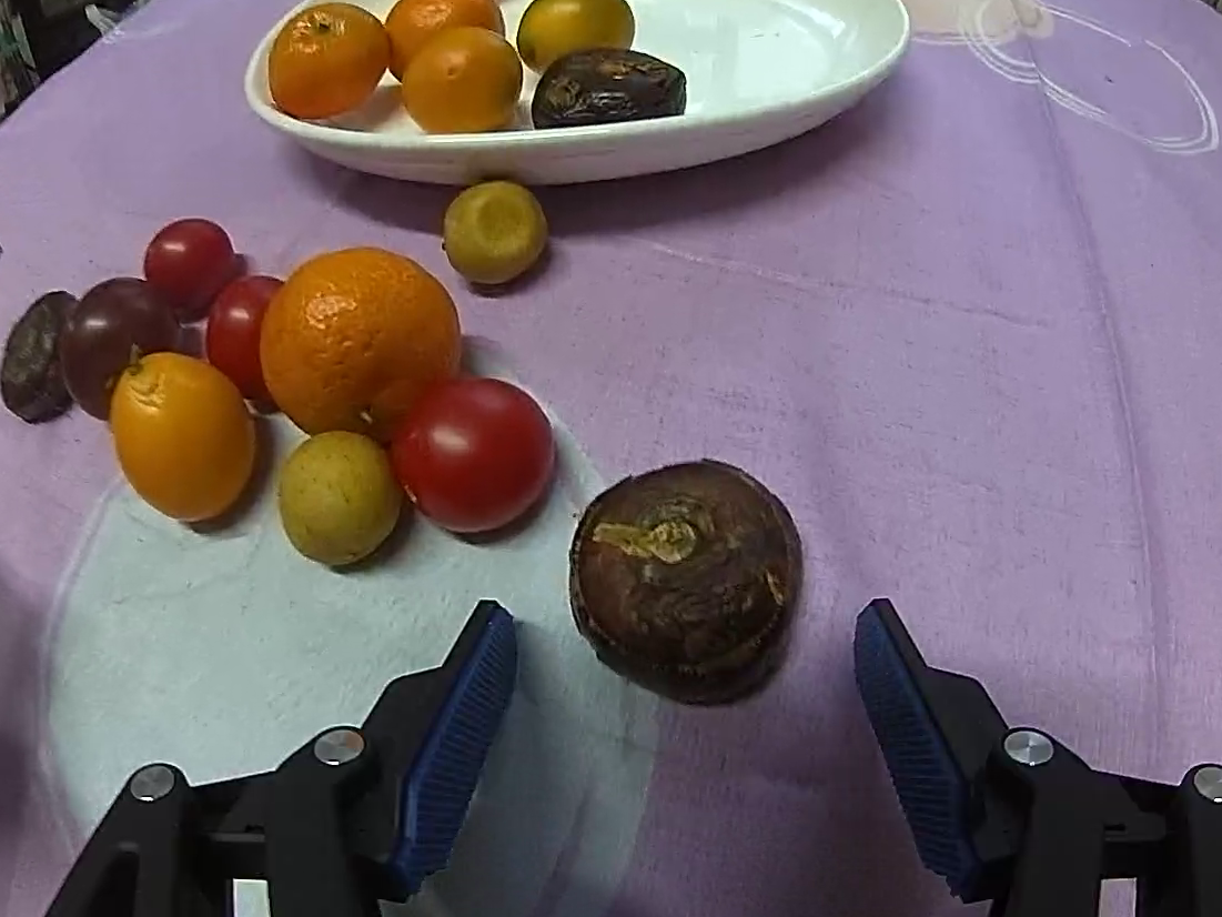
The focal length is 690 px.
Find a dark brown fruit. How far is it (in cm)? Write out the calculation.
Location: (686, 556)
Opposite edges: (652, 688), (715, 461)
Span in the image = sqrt((715 - 652)^2 + (688 - 461)^2) = 236 px
Physical span ≈ 4.2 cm
Depth = focal length * physical span / span in the image = 690 * 4.2 / 236 = 12.3 cm
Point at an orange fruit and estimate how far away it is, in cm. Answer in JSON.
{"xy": [360, 326], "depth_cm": 11.8}
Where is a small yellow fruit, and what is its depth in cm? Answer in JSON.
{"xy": [495, 231], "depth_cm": 15.6}
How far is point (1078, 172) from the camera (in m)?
0.21
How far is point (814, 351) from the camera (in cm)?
16.2
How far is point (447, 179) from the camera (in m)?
0.17
